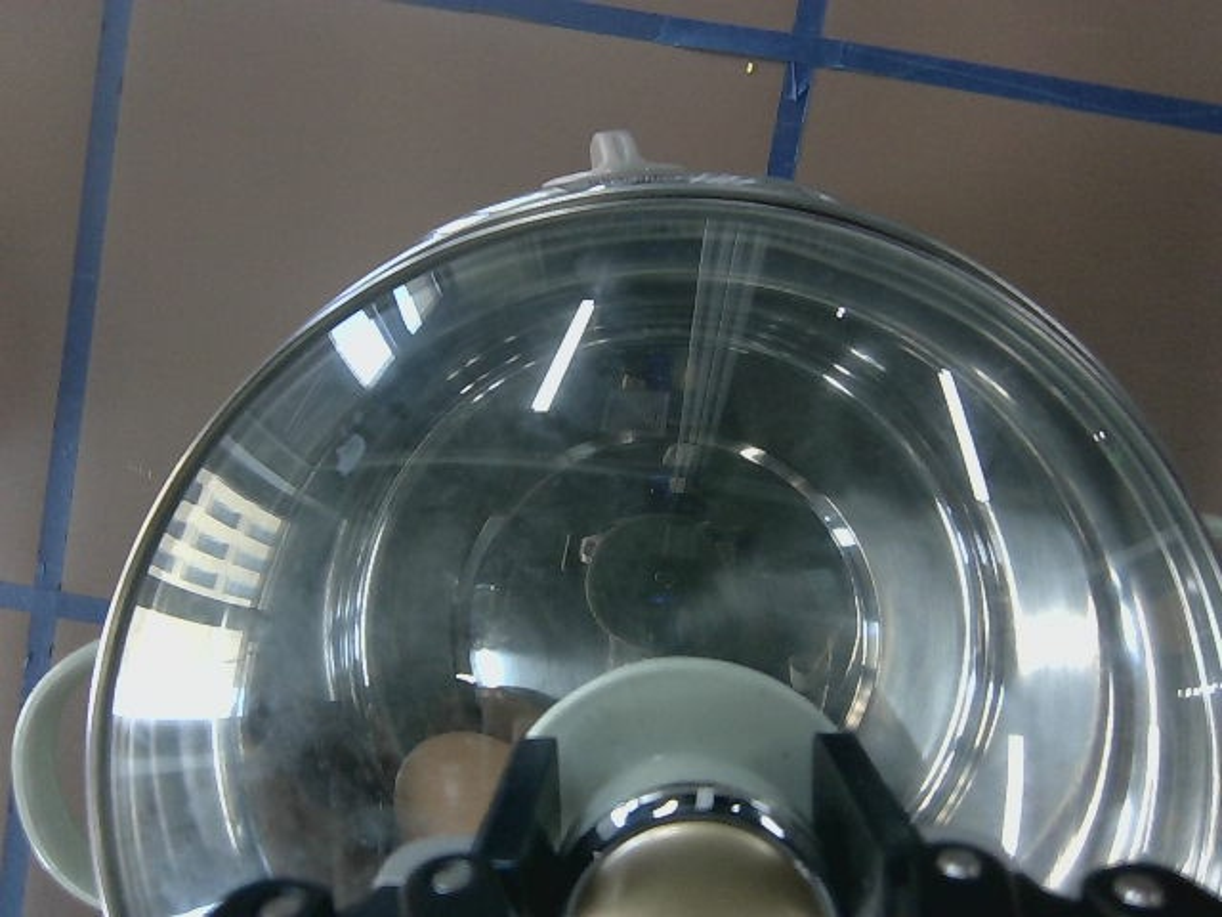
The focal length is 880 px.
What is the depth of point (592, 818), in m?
0.13
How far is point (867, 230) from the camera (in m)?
0.18
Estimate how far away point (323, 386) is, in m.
0.19
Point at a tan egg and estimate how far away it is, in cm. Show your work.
Location: (451, 772)
Opposite edges: (453, 732), (453, 833)
Span in pixels = 833 - 732 = 101 px
True span ~ 2.8 cm
Distance from the camera = focal length * true span / span in pixels = 880 * 2.8 / 101 = 24.4 cm
